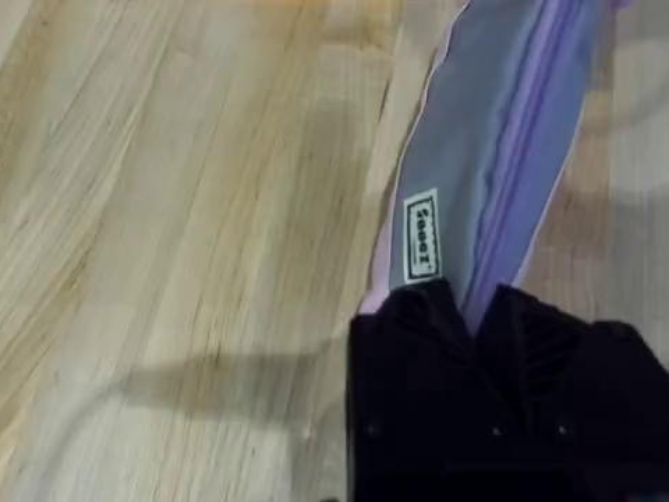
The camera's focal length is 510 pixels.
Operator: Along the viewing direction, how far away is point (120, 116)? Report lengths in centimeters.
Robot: About 29.7 centimeters.
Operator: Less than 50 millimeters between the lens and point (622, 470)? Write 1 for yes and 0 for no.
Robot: 0
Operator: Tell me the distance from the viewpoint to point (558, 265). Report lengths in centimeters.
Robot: It's about 27.6 centimeters away.
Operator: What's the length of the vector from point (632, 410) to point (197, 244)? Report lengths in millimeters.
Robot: I'd say 220 millimeters.
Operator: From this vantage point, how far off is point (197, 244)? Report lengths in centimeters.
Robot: 27.5 centimeters from the camera.
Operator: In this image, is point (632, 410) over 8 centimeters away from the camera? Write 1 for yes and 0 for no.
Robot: 1
